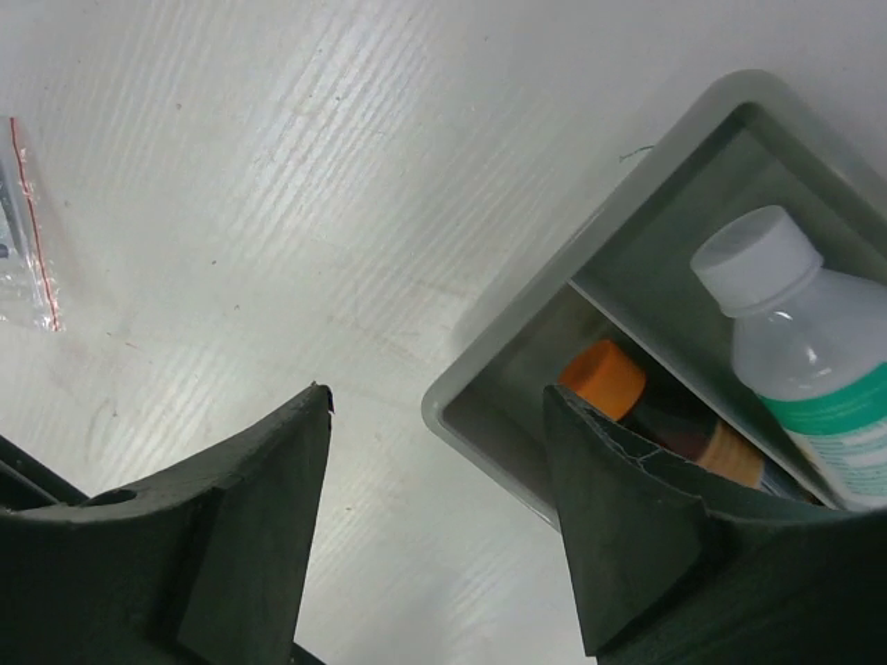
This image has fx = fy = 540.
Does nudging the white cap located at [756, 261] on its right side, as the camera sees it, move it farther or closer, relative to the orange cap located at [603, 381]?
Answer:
closer
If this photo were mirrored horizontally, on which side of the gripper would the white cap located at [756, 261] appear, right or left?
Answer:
left
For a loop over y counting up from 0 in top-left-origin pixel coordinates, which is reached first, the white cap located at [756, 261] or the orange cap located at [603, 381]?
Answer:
the white cap
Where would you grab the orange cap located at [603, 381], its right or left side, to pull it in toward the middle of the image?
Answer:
left
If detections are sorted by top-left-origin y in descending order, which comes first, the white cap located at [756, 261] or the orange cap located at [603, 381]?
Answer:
the orange cap
